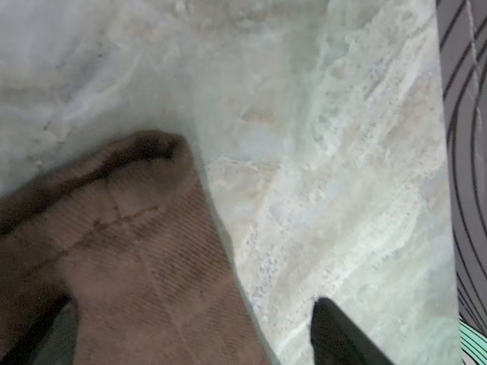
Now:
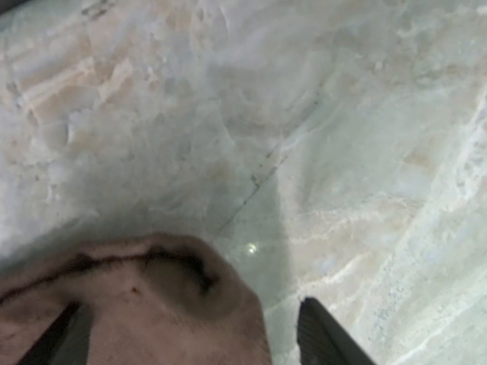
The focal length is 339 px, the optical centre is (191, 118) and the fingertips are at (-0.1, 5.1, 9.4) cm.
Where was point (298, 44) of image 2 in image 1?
out of view
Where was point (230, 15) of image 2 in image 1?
out of view
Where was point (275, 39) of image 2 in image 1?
out of view
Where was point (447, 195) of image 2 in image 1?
[306, 152]
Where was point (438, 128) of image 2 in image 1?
[278, 78]
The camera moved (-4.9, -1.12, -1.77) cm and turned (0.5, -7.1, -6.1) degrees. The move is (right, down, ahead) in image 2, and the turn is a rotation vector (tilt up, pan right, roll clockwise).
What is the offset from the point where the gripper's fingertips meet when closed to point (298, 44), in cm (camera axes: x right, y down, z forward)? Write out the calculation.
In image 1: out of view, so can't triangulate
Estimated depth ≈ 9.7 cm
Right of the camera = (x − centre x) × depth / focal length = (298 − 191) × 9.7 / 339 = 3.1 cm
Down from the camera = (y − centre y) × depth / focal length = (44 − 118) × 9.7 / 339 = -2.1 cm
From the fingertips = (right, down, depth) − fingertips = (3.1, -2.1, 9.7) − (-0.1, 5.1, 9.4) = (3.2, -7.2, 0.3) cm
Would closing now pinch that exact spot? no
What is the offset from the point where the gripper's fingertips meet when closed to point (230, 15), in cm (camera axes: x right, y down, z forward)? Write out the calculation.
In image 1: out of view, so can't triangulate
Estimated depth ≈ 8.8 cm
Right of the camera ≈ 1.0 cm
Down from the camera ≈ -2.5 cm
From the fingertips = (right, down, depth) − fingertips = (1.0, -2.5, 8.8) − (-0.1, 5.1, 9.4) = (1.1, -7.6, -0.6) cm
Would closing now pinch that exact spot? no
